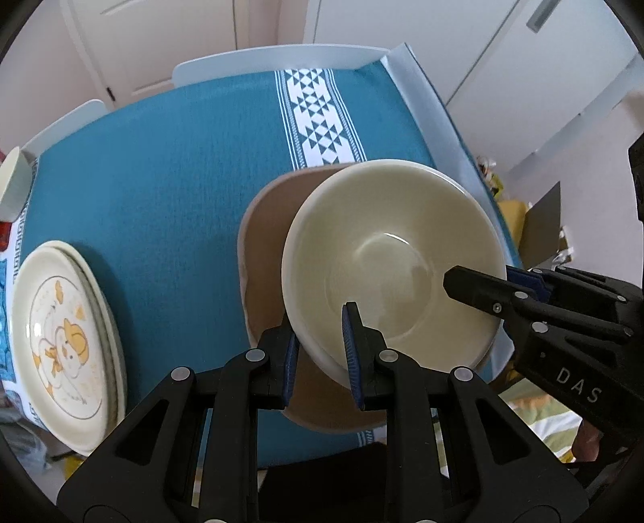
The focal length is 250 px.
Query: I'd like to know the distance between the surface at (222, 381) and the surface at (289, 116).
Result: They're about 25.0 cm apart.
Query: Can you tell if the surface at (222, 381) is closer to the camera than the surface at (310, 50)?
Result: Yep.
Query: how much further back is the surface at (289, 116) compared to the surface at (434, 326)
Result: 8.7 cm more distance.
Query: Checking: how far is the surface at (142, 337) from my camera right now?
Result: Approximately 15.7 cm.
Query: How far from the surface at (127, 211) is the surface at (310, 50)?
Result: approx 27.6 cm
